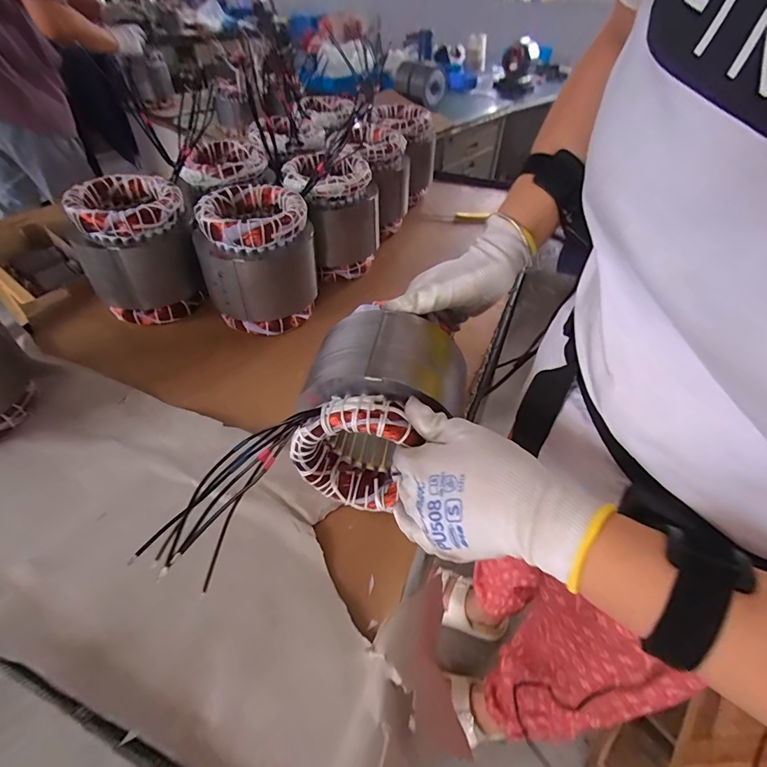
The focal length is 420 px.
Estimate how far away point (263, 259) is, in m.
0.505
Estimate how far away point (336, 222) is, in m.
0.596
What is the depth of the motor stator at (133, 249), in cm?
58.6
